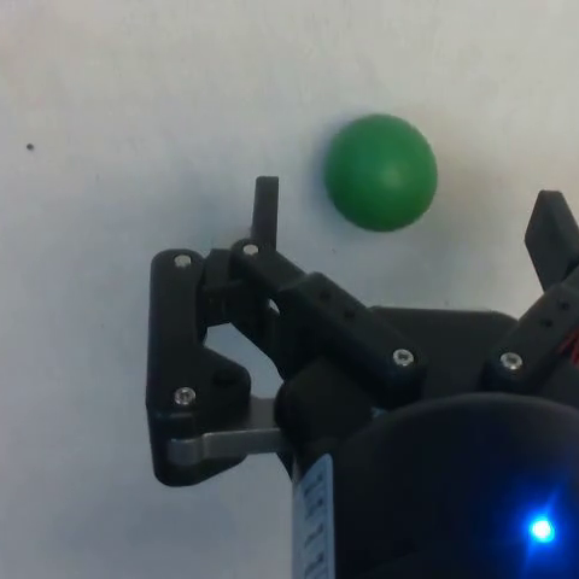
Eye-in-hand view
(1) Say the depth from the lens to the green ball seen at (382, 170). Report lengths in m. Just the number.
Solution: 0.259
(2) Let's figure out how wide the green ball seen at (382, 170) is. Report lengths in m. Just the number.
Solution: 0.041
